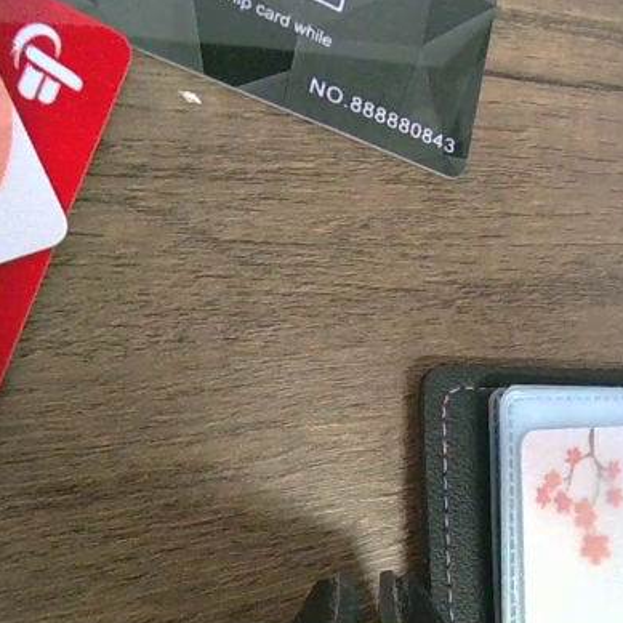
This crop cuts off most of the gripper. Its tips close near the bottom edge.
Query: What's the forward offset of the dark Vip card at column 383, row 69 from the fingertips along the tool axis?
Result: About 1.8in.
